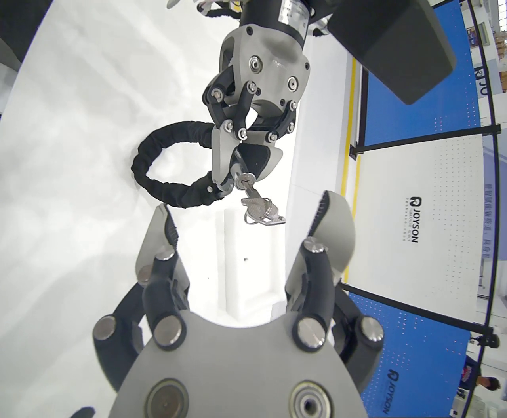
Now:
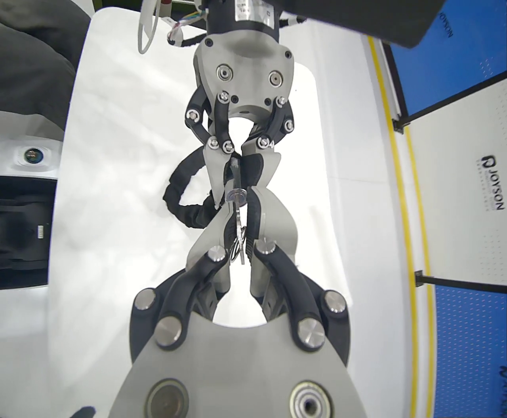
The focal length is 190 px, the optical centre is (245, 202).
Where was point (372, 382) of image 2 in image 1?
hidden
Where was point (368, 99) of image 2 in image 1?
[336, 121]
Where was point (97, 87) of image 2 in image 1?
[79, 19]
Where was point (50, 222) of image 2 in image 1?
out of view
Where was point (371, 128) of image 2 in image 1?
[332, 148]
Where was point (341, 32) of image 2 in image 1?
[331, 51]
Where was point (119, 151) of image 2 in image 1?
[88, 99]
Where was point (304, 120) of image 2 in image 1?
hidden
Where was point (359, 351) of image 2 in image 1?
hidden
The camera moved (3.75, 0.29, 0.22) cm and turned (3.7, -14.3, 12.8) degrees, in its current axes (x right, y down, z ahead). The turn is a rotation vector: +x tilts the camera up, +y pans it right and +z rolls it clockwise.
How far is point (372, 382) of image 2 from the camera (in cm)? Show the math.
In image 1: hidden, so can't triangulate
Depth by eye ≈ 127.8 cm
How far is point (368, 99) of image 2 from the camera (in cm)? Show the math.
In image 1: (336, 121)
Lens distortion: too large to triangulate
Depth by eye ≈ 176.6 cm
